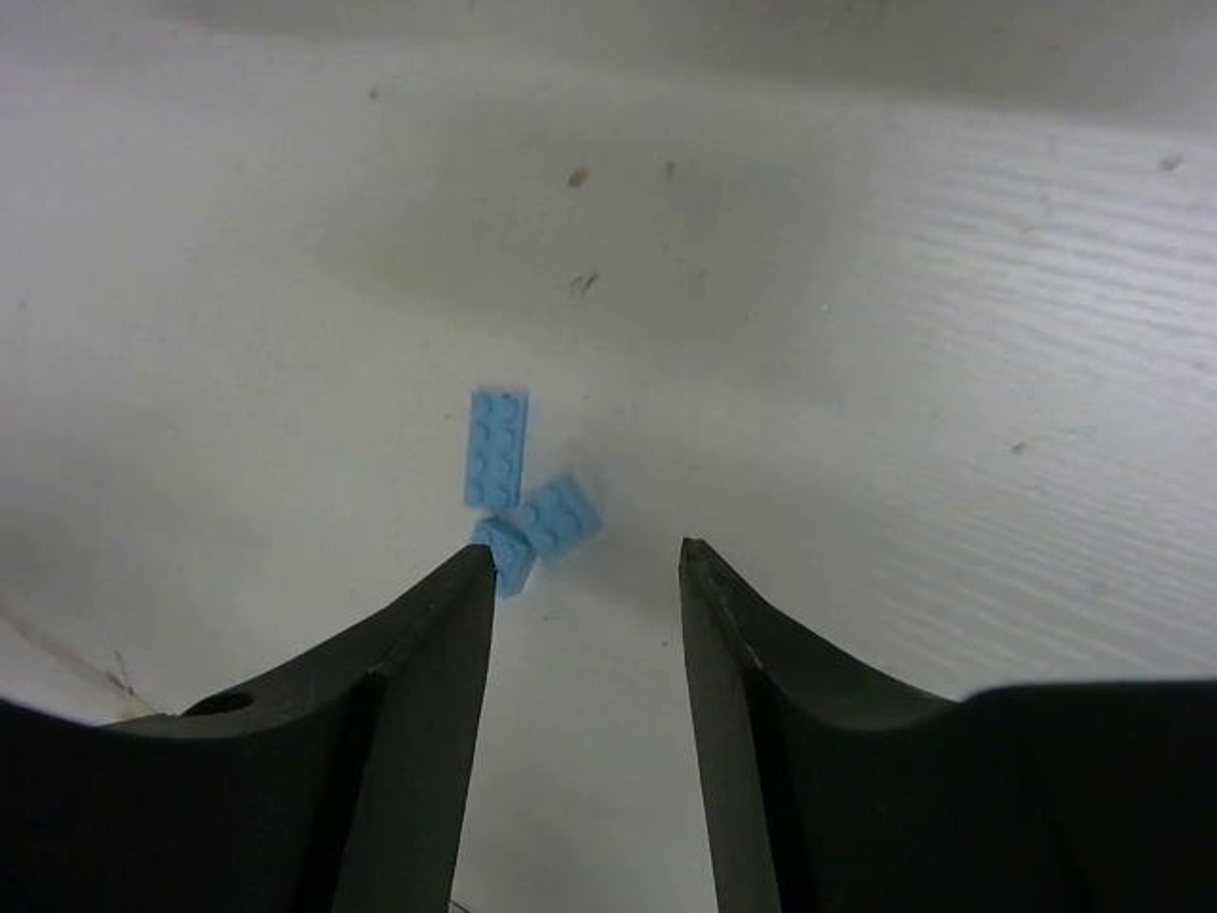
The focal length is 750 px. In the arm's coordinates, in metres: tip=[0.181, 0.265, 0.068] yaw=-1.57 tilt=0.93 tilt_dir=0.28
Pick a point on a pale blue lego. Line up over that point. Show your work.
Pale blue lego: pixel (501, 409)
Spot straight below the gripper: (654, 538)
Gap right in the image ≈ -0.040 m
Gap up in the image ≈ 0.034 m
Image right, in the arm's axes = (cos(yaw), sin(yaw)) = (cos(-1.57), sin(-1.57)) = (0.001, -1.000)
Image up, in the arm's axes = (-sin(yaw), cos(yaw)) = (1.000, 0.001)
Move = gap right × image right + gap up × image up = -0.040 × (0.001, -1.000) + 0.034 × (1.000, 0.001) = (0.034, 0.040) m
Target = tip + move = (0.181, 0.265) + (0.034, 0.040) = (0.215, 0.305) m
Distance to move = √(0.034² + 0.040²) = 0.052 m
Lined up already (within 0.02 m)? 0.052 ≥ 0.02, so no
